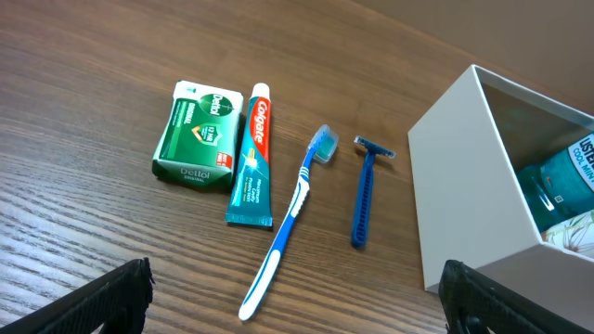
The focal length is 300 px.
How far does pixel (441, 182) lie from the point of view of this shot?
Maybe 26.4 centimetres.
Could you work out the distance between pixel (384, 316) and the tube at (251, 159)?
It comes to 15.5 centimetres.
How far is the green box at (200, 134) to pixel (42, 253)?
The distance is about 11.7 centimetres.
Check whether the camera can see a teal bottle. True or false?
True
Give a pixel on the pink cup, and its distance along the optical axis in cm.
I don't see the pink cup anywhere in the frame.
